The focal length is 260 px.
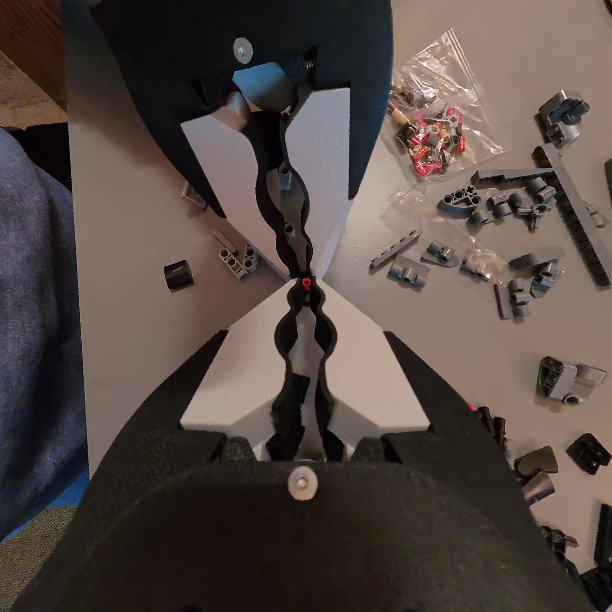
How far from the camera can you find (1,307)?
0.490ft

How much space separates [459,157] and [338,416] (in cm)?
20.2

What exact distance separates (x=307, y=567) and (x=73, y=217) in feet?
0.994

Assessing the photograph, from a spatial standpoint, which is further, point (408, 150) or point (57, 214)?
point (57, 214)

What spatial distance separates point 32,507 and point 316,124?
29.1cm

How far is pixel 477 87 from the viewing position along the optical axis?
0.191m

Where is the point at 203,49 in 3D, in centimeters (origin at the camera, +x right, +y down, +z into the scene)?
(-3.2, -7.9, 7.9)

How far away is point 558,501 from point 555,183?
0.200m

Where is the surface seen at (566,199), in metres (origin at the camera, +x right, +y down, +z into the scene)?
(0.172, -0.070, 0.170)

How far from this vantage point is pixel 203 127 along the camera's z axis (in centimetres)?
9.8

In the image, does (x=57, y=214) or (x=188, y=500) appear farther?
(x=57, y=214)

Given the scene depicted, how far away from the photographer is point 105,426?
166mm

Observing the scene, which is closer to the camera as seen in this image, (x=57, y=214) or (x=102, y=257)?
(x=102, y=257)

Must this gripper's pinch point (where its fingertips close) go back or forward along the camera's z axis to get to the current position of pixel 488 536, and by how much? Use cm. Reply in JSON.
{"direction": "back", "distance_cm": 10.9}

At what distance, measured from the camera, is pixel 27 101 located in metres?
1.063

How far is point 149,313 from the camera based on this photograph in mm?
177

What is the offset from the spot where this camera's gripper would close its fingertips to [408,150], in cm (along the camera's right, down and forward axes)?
(7.2, -9.5, 2.9)

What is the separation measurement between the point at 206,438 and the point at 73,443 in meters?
0.200

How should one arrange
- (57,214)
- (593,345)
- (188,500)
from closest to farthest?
(188,500)
(593,345)
(57,214)

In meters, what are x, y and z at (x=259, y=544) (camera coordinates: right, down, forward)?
(-0.008, 0.039, 0.042)

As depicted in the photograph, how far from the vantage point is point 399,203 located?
0.594ft

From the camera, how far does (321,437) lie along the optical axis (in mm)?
160

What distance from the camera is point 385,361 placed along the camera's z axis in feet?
0.268

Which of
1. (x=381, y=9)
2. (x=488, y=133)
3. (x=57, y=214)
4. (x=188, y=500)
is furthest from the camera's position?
(x=57, y=214)

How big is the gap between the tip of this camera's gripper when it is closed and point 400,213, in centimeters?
8.7

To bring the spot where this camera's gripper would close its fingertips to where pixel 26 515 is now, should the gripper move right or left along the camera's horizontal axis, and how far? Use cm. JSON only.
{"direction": "left", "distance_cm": 19.1}

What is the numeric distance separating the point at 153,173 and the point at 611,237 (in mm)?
323
